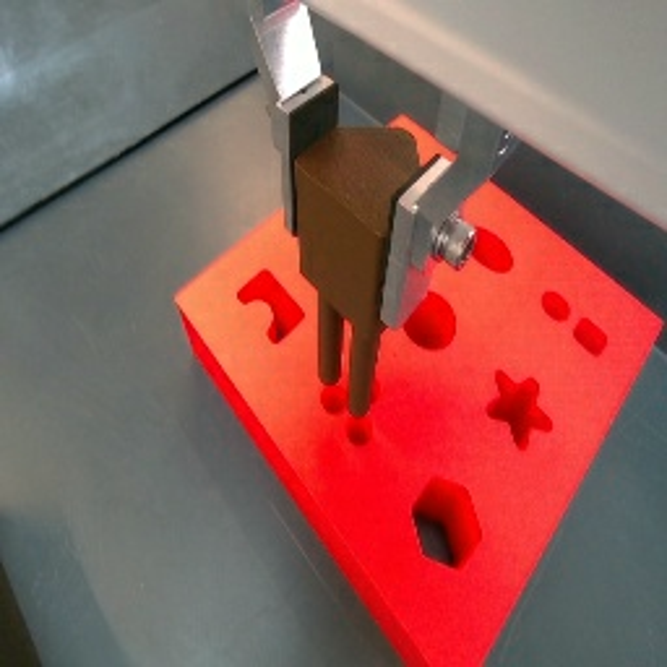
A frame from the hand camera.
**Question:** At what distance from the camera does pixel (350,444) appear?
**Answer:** ~8.8 inches

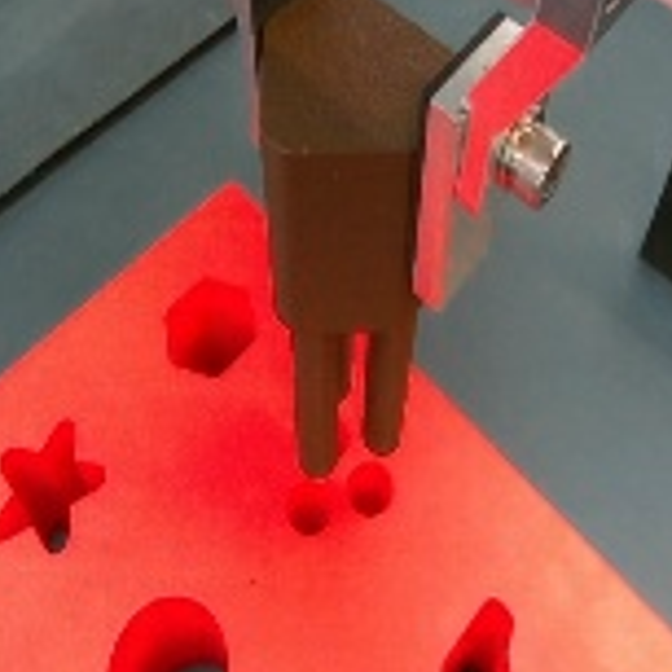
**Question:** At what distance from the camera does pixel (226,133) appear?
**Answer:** ~14.8 inches

